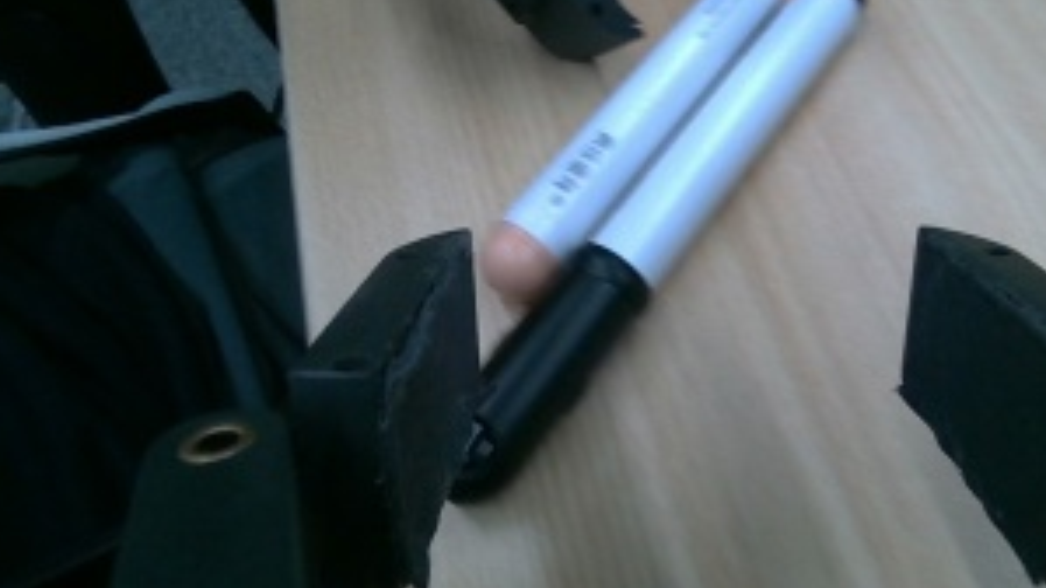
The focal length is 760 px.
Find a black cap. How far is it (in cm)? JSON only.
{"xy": [554, 348], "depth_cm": 12.4}
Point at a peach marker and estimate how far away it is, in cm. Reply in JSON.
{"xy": [659, 106], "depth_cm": 14.9}
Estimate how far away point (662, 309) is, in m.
0.143
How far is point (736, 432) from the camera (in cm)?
13.1
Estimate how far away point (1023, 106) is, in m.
0.162
